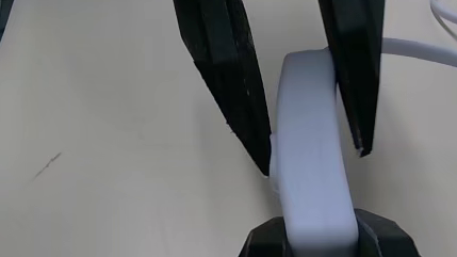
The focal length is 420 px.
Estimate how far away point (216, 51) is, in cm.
10.1
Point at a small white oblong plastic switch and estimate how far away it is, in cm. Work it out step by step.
Location: (308, 171)
Endpoints: (273, 172), (342, 162)
Size in pixels = √((342 − 273)² + (172 − 162)²) = 70 px
Actual size ≈ 1.5 cm
Depth = focal length × actual size / size in pixels = 420 × 1.5 / 70 = 9.0 cm
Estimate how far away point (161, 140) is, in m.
0.201
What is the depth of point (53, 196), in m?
0.185
